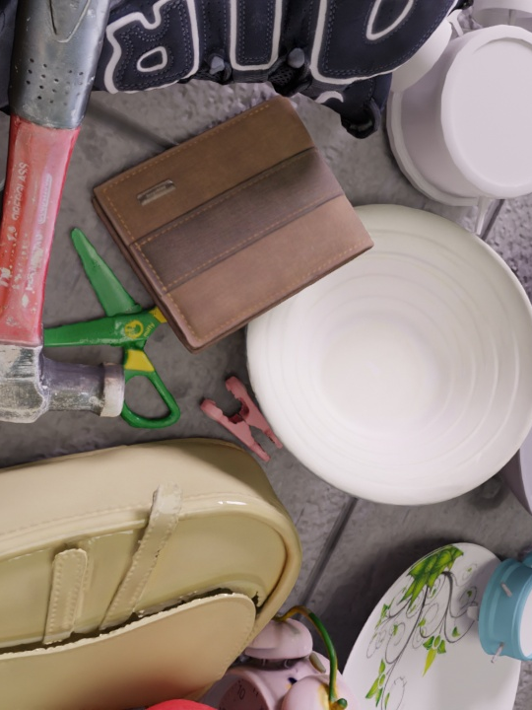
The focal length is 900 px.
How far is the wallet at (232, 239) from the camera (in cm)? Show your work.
Endpoints: (138, 275), (326, 162)
Actual size ~ 11.7 cm
Apparent size = sqrt((326 - 138)**2 + (275 - 162)**2) = 219 px
Depth = focal length * actual size / apparent size = 900 * 11.7 / 219 = 48.1 cm
